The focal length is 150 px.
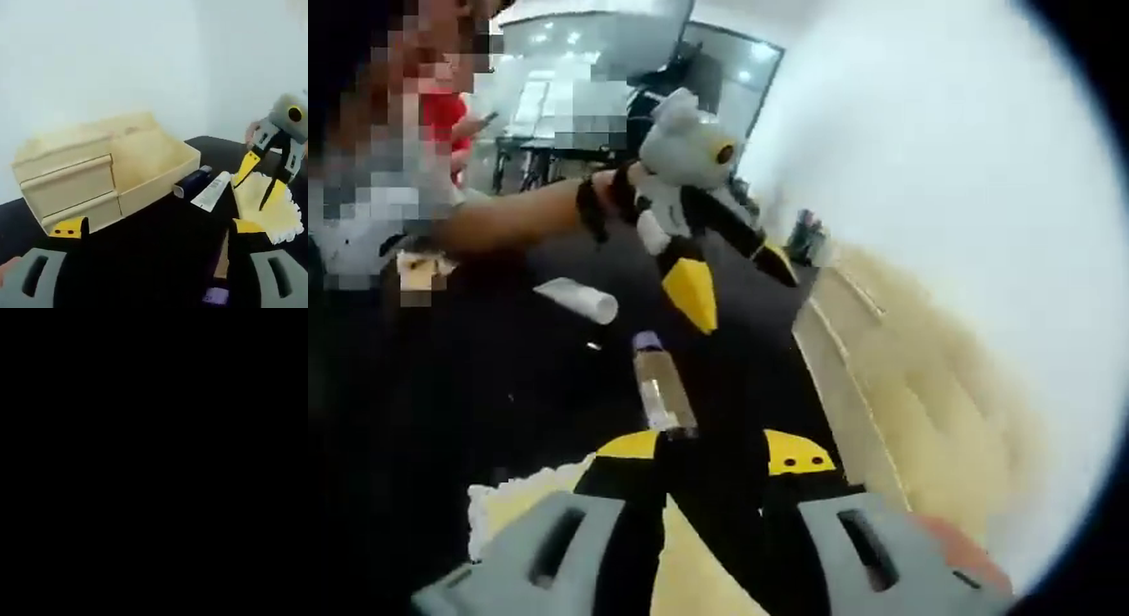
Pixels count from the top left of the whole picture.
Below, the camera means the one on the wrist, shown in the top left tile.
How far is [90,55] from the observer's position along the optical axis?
30.7cm

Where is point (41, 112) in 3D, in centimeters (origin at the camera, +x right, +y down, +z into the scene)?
(-27.6, -10.2, 27.2)

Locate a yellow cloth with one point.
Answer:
(277,213)

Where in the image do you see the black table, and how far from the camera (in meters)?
(139, 244), 0.181 meters

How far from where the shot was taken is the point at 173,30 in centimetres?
44.1

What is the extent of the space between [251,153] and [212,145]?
0.418m

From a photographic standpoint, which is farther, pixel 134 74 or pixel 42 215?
pixel 134 74

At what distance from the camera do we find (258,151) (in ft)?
0.562

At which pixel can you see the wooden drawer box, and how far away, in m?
[67,179], 0.156 m

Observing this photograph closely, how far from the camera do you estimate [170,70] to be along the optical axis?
0.497 metres

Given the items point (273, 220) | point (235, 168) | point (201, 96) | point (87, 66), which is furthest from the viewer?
point (201, 96)

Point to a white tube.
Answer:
(212, 191)

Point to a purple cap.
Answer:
(216, 296)

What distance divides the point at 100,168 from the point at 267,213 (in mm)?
277

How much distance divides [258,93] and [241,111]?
11.8 cm

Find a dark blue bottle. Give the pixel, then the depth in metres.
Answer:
(193,181), 0.292 metres

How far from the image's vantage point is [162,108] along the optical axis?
52.5 centimetres

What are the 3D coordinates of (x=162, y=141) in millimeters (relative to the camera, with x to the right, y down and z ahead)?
(23, -33, 398)

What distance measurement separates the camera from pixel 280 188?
0.727ft

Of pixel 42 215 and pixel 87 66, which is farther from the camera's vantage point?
pixel 87 66

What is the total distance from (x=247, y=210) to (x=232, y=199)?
2.01 inches

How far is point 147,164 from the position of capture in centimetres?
34.9

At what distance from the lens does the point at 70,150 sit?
0.151m
